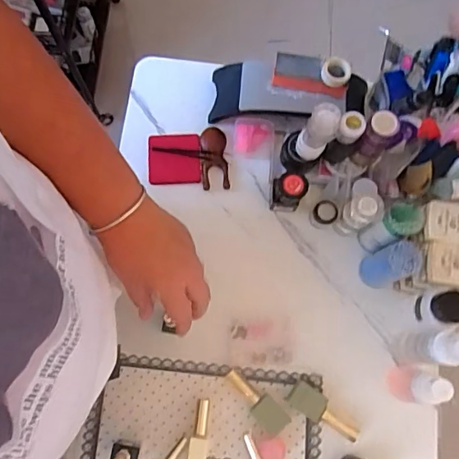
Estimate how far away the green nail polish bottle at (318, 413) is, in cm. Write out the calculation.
Edge pixels: (290, 389), (358, 434)
Physical span ~ 9.8 cm
Span in pixels = sqrt((358 - 290)**2 + (434 - 389)**2) = 82 px
Focal length ~ 480 px
Depth = focal length * physical span / span in pixels = 480 * 9.8 / 82 = 57.4 cm
